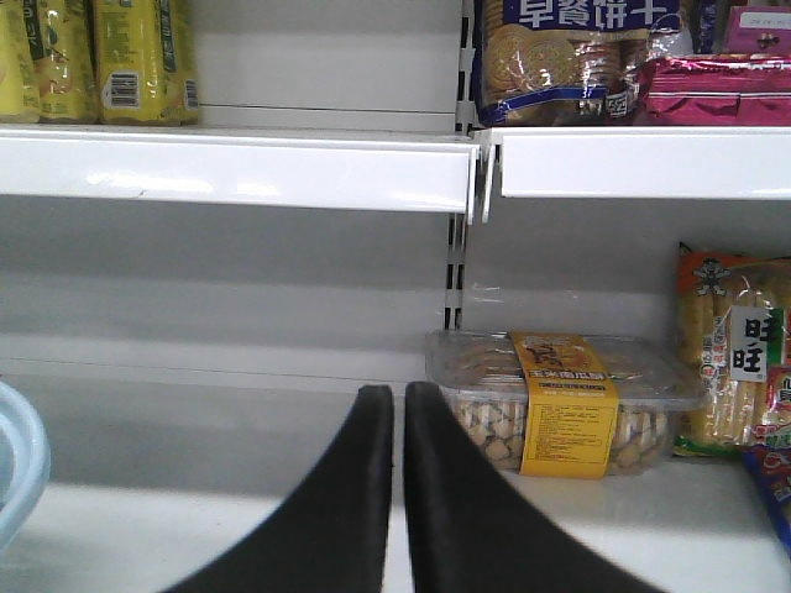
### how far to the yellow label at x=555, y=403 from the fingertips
My estimate: 41.6 centimetres.

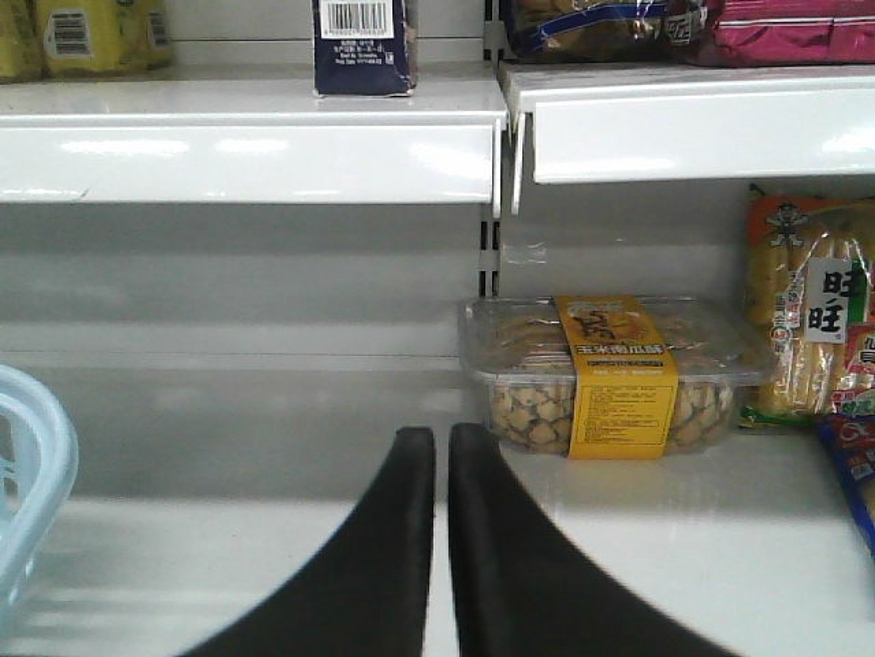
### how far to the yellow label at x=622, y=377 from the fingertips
My estimate: 39.7 centimetres.

